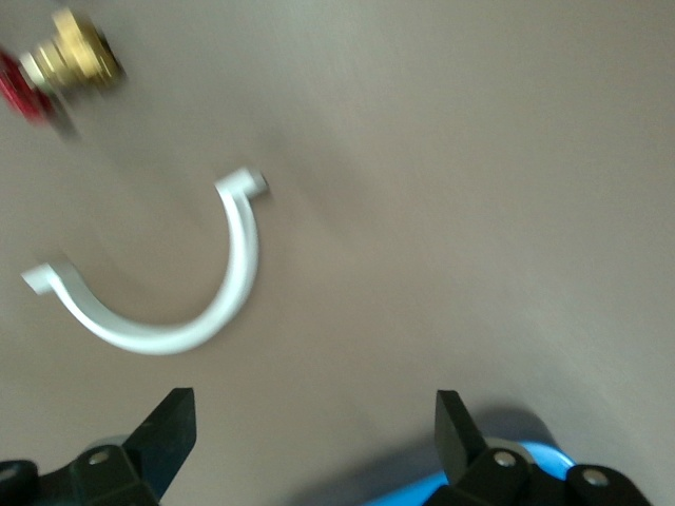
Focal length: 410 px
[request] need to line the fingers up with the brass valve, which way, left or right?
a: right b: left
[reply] b: left
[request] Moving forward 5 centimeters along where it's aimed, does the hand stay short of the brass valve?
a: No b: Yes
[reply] b: Yes
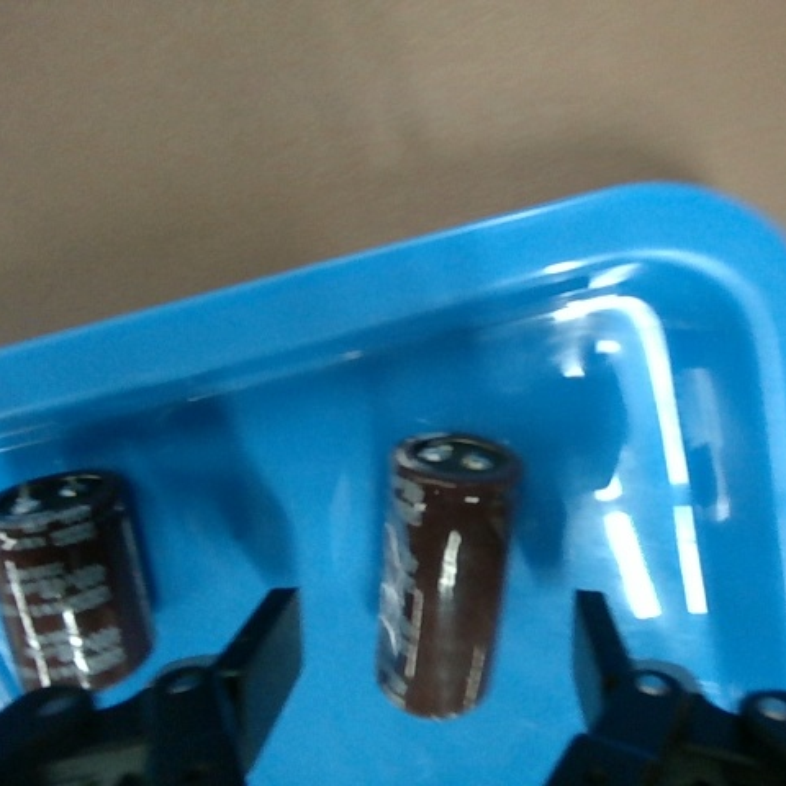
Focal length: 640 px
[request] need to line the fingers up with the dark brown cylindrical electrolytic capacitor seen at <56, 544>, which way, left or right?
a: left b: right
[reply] a: left
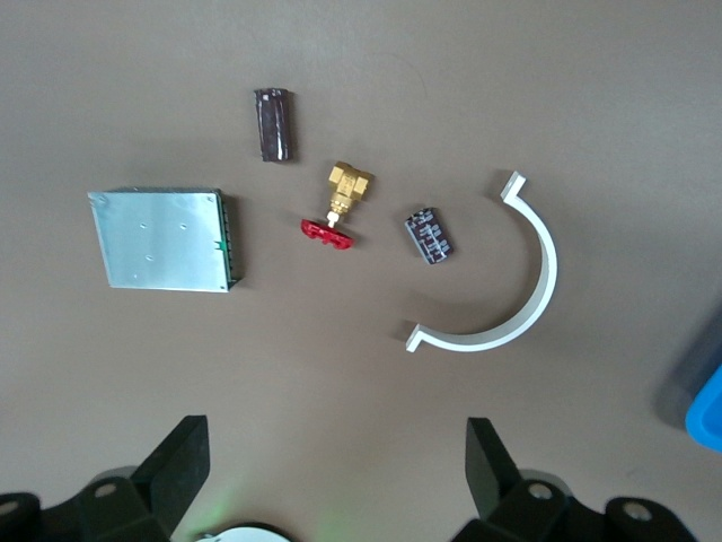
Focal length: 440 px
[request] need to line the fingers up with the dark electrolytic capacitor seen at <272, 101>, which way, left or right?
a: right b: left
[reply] b: left
